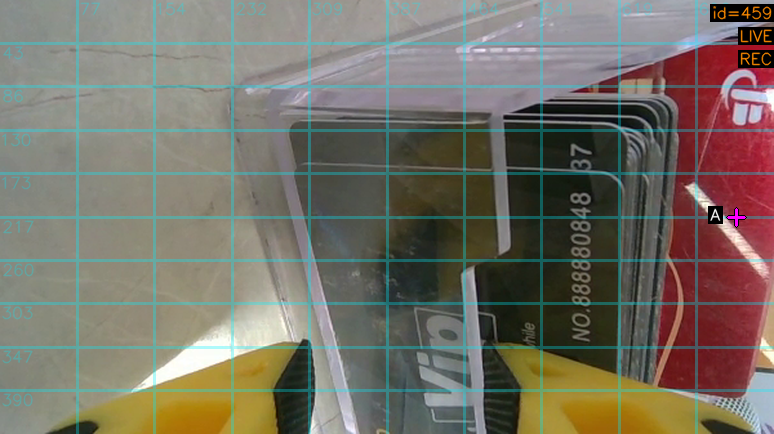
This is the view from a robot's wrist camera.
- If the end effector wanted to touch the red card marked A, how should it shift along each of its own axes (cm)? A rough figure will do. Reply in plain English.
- For the tool tip to get to the red card marked A, move it 7 centimetres right, 2 centimetres up and 2 centimetres forward.
